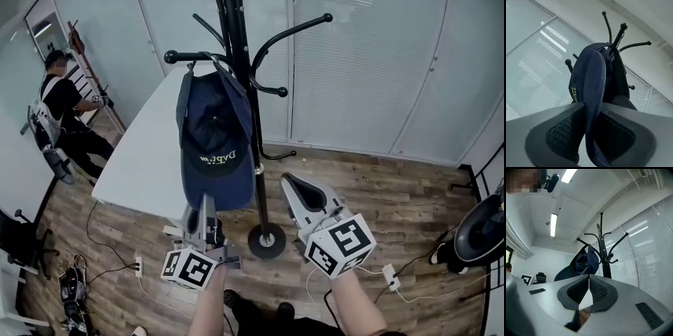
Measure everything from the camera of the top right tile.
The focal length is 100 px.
Query: How far does the point at [513, 52] lie from the point of view of this shot? (in meters)
Result: The point at [513, 52] sits about 1.11 m away.
Query: The point at [654, 6] is how far from the point at [662, 7]? (in meters)
Result: Estimated: 0.13 m.
Query: Please tell me the depth of the point at [643, 68] as seen from the camera. (in meters)
Result: Looks like 1.58 m.
Query: Where along the depth axis is the point at [661, 31], counting from the camera? (in meters)
Result: Close to 1.44 m.
